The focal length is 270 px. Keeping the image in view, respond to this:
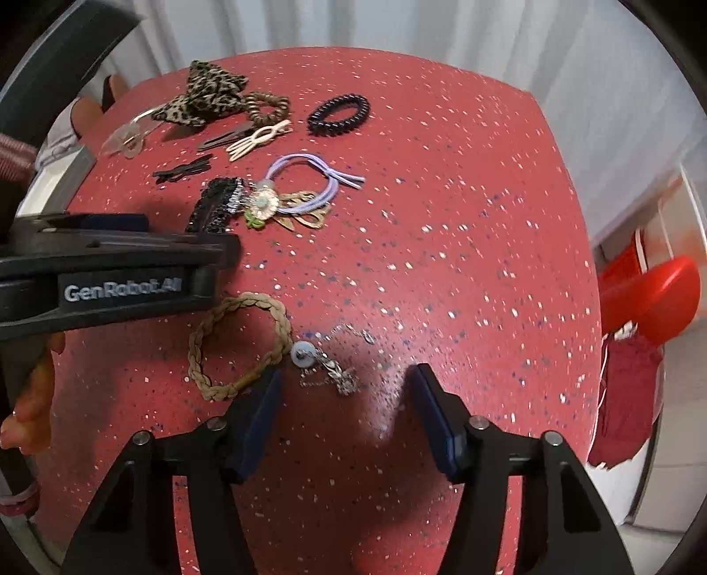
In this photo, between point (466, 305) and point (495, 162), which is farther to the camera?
point (495, 162)

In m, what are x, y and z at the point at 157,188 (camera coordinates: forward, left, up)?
(0.172, 0.157, 0.095)

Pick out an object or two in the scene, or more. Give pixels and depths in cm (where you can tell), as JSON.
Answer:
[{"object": "braided tan bracelet", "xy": [239, 346]}, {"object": "white bead", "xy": [303, 354], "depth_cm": 12.6}]

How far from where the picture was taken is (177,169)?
172 millimetres

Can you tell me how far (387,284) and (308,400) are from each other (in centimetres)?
7.1

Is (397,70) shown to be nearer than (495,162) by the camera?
No

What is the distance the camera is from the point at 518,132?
198mm

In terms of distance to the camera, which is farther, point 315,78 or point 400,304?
point 315,78

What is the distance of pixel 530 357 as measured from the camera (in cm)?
12.8

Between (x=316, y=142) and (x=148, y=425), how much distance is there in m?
0.22

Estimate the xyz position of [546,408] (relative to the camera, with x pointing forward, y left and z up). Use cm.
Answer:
(11.8, -11.6, -6.1)

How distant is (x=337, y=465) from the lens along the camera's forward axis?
11.2 cm

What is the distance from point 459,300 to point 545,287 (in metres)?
0.07

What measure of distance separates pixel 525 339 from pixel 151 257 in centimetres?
17.7

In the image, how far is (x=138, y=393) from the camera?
0.12m

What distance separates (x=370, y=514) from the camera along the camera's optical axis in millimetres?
103

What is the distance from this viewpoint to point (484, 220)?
0.515 feet

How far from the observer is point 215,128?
195 mm
